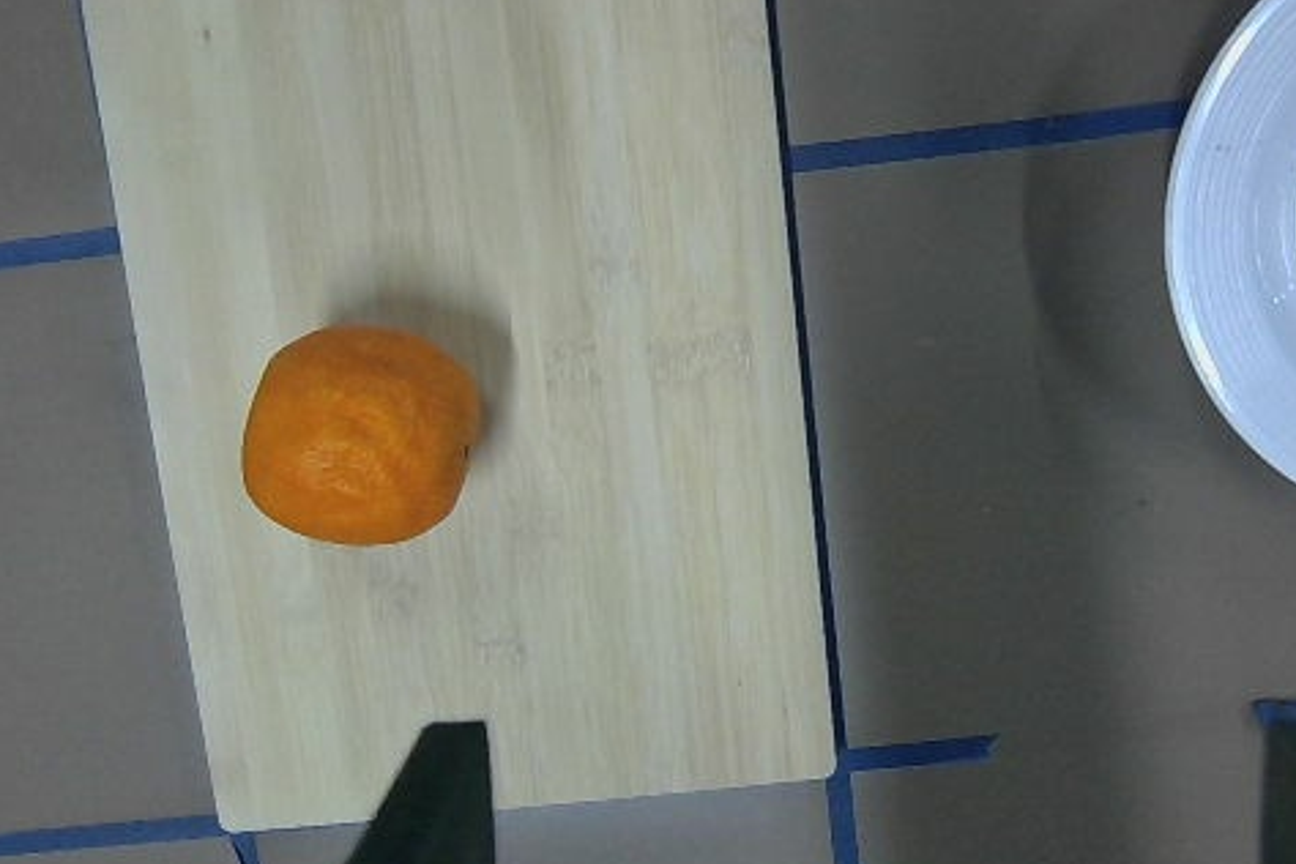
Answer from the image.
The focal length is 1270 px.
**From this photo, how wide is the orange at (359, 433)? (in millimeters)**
71mm

